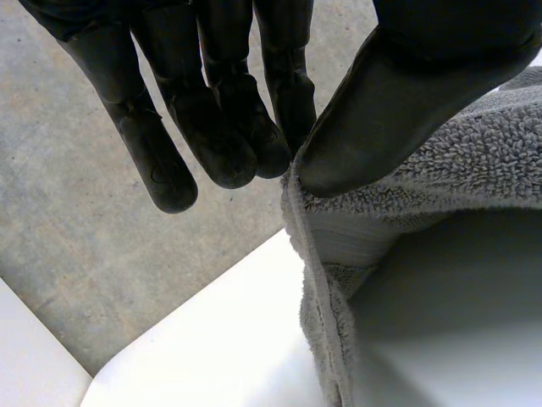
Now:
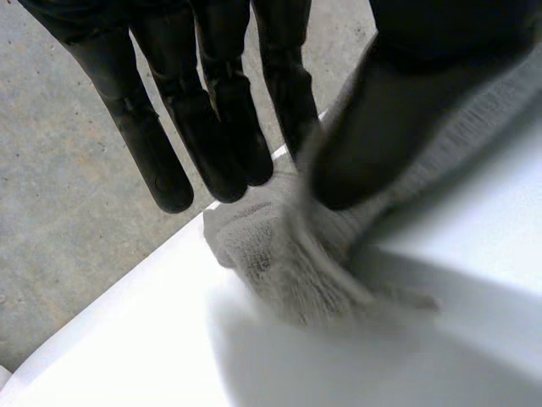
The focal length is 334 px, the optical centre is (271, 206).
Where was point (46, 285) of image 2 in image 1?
[122, 304]
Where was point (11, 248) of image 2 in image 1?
[99, 272]
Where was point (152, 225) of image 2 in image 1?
[211, 259]
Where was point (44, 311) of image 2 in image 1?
[119, 327]
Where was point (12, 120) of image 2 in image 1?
[109, 168]
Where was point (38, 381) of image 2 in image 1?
[120, 388]
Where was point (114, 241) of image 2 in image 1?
[180, 271]
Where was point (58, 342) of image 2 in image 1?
[131, 356]
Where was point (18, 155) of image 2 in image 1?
[111, 196]
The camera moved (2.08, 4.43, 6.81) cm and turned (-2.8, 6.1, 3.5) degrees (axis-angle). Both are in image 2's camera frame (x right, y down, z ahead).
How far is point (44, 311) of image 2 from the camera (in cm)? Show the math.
Same point in image 1: (119, 327)
Lens distortion: small
With the camera's turn undone = (119, 327) rotated by (2.8, -6.1, -3.5) degrees = (85, 325)
Disparity in x = 85 − 44 = 41 px
Pixels from centre = 85 − 271 = -186 px
Depth = (focal length × move right − pixels from centre × move ahead) ÷ disparity = (334 × 2.08 − (-186) × 6.81) ÷ 41 = (694.72 − (-1266.66)) ÷ 41 = 1961.38 ÷ 41 = 47.8 cm
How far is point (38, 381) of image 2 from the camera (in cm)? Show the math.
Same point in image 1: (120, 388)
Lens distortion: small
With the camera's turn undone = (120, 388) rotated by (2.8, -6.1, -3.5) degrees = (91, 387)
Disparity in x = 91 − 38 = 53 px
Pixels from centre = 91 − 271 = -180 px
Depth = (focal length × move right − pixels from centre × move ahead) ÷ disparity = (334 × 2.08 − (-180) × 6.81) ÷ 53 = (694.72 − (-1225.8)) ÷ 53 = 1920.52 ÷ 53 = 36.2 cm
